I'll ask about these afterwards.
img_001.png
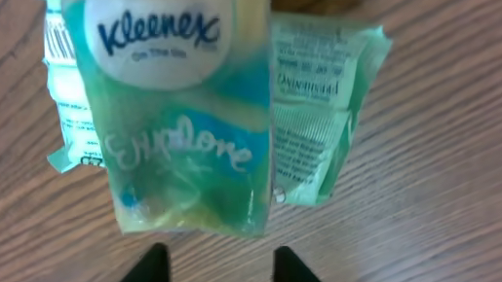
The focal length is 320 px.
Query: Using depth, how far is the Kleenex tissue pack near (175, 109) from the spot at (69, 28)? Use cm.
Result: 3.2 centimeters
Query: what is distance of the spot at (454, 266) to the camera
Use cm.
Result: 19.6 centimeters
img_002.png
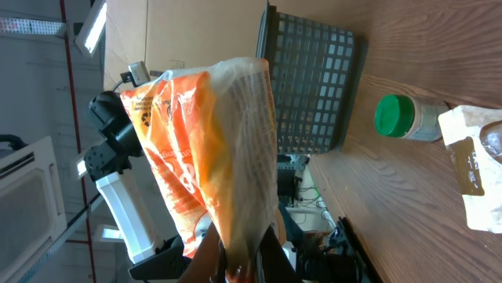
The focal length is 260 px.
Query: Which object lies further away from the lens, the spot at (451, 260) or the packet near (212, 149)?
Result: the spot at (451, 260)
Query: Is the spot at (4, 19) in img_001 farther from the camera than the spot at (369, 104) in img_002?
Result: no
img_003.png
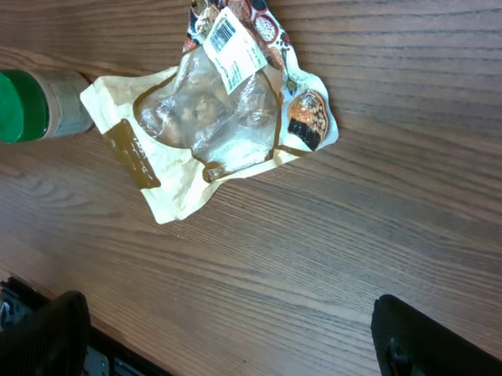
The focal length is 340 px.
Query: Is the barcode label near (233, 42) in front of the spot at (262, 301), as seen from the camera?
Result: yes
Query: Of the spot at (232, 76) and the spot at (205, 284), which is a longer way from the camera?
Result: the spot at (205, 284)
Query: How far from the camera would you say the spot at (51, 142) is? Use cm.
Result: 41.1 centimeters
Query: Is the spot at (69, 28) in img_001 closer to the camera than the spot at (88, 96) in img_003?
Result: yes
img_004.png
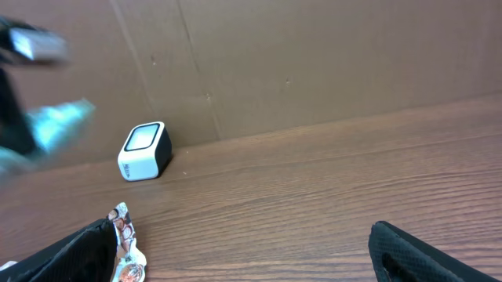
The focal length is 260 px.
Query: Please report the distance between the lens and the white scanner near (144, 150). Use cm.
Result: 53.7 centimeters
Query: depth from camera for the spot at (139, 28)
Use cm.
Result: 55.5 centimeters
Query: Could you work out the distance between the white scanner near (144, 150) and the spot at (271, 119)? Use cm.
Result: 29.8 centimeters
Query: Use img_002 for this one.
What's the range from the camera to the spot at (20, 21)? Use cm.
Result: 304.1 centimeters
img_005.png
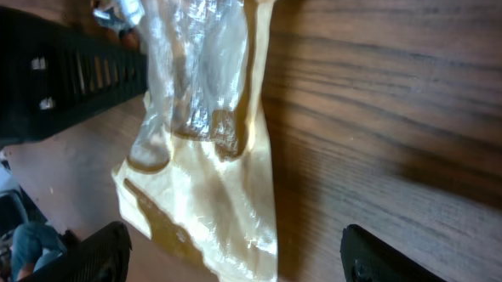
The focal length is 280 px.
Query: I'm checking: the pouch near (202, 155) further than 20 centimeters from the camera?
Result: no
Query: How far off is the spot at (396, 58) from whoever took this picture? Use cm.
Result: 9.9 centimeters
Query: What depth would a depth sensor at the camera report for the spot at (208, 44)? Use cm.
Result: 11.7 centimeters
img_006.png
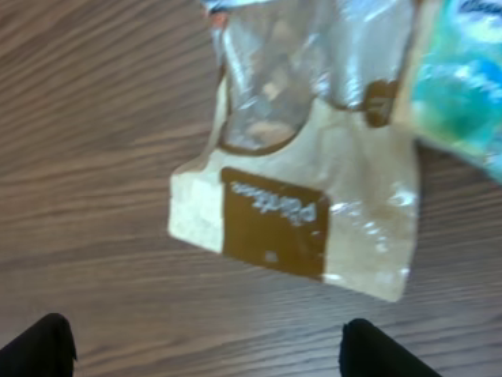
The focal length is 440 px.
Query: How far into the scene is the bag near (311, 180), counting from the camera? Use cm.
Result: 24.2 centimeters
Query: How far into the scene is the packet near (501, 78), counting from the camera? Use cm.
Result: 21.2 centimeters
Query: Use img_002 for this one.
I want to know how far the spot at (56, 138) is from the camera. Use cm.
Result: 343.7 centimeters
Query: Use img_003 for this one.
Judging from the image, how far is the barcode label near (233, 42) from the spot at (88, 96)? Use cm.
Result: 16.9 centimeters
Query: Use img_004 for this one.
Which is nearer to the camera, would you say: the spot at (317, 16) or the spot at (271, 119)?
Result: the spot at (317, 16)
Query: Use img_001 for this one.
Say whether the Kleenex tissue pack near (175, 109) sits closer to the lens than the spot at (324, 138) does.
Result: yes
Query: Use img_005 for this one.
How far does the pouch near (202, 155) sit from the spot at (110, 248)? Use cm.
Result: 5.9 centimeters
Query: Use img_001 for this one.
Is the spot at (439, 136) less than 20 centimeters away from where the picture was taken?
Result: yes
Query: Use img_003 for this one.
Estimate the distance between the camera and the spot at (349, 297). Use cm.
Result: 29.7 centimeters
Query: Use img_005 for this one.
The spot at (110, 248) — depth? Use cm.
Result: 8.0 centimeters
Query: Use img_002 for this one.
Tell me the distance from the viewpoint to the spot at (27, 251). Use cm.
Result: 243.1 centimeters
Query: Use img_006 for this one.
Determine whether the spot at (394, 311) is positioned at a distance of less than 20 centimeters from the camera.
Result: no
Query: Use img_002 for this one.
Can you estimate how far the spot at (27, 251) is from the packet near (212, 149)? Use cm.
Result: 334.5 centimeters
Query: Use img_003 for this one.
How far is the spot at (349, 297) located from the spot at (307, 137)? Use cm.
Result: 14.4 centimeters
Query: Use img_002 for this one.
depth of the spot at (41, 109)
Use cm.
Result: 331.9 centimeters
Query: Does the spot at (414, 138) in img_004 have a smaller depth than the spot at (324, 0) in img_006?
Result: no
